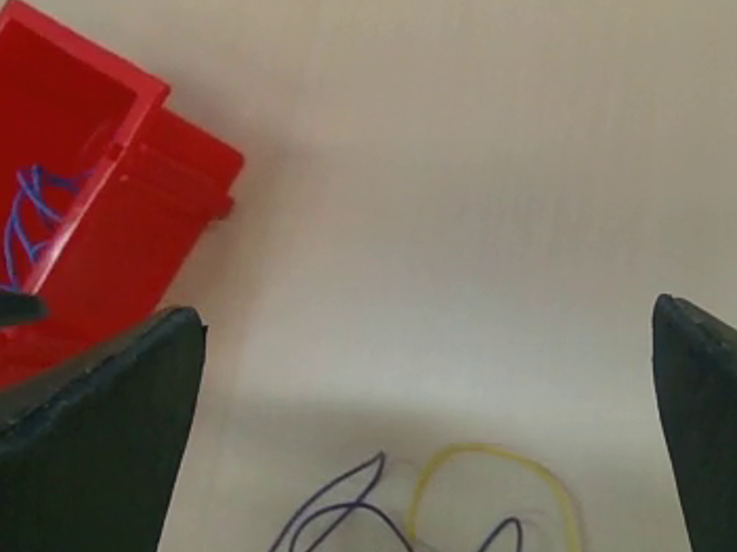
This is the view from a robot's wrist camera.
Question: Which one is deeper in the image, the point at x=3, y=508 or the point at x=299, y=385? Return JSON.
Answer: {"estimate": "point at x=299, y=385"}

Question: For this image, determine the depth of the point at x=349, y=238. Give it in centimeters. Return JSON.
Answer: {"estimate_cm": 38.0}

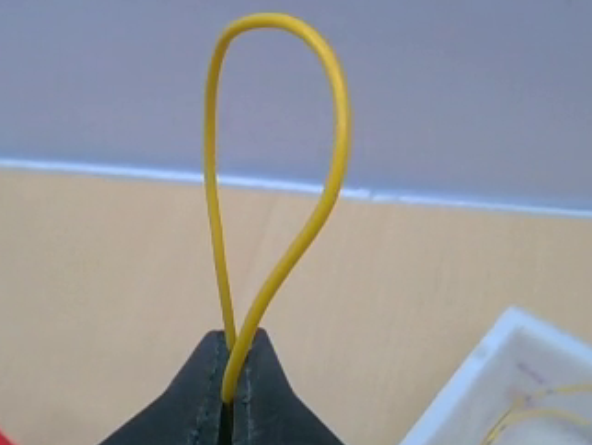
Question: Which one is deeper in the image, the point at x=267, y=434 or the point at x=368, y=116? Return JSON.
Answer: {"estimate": "point at x=368, y=116"}

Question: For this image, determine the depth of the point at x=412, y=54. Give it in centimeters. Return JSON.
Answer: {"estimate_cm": 47.9}

